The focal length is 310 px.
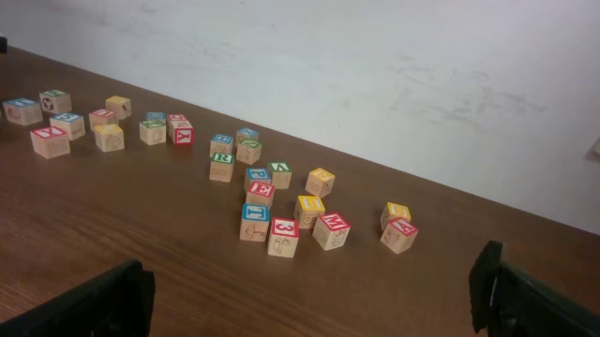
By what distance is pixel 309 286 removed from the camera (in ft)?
1.026

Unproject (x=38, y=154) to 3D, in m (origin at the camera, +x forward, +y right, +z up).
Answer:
(0.407, -0.349, 0.017)

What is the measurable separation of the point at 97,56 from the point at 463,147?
82.9 centimetres

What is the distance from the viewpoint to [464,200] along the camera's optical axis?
0.563 metres

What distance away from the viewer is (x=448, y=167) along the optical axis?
0.587 meters

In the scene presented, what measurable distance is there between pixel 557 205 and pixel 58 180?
2.662ft

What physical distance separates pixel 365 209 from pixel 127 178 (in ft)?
1.111

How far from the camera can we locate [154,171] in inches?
17.00

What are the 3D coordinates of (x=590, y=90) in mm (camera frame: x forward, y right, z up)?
(483, 469, 124)

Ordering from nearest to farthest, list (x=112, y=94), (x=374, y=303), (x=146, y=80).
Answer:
(x=374, y=303)
(x=112, y=94)
(x=146, y=80)

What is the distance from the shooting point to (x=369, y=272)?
1.145 feet

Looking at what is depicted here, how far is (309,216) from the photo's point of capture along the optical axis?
1.254 feet

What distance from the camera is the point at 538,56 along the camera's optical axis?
0.480m

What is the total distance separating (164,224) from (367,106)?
414mm

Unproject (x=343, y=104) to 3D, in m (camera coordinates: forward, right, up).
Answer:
(0.593, 0.090, 0.123)

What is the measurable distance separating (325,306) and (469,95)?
1.453ft

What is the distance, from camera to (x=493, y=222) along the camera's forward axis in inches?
20.35

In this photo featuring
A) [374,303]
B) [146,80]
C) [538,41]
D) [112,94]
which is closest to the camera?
[374,303]

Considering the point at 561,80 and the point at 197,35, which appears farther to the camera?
the point at 197,35

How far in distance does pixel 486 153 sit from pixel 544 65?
0.540 feet

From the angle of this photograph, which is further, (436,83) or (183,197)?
(436,83)

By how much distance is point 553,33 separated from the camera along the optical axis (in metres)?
0.465
